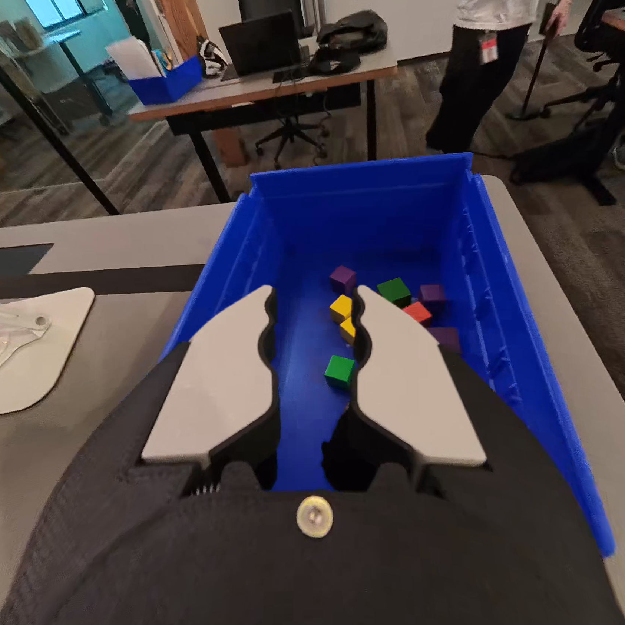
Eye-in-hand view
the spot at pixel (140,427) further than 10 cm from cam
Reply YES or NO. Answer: NO
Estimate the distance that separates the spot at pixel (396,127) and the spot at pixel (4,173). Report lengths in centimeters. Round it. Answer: 458 cm
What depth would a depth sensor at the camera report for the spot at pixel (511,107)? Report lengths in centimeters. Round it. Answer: 250 cm
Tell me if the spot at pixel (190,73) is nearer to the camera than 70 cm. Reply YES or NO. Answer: NO
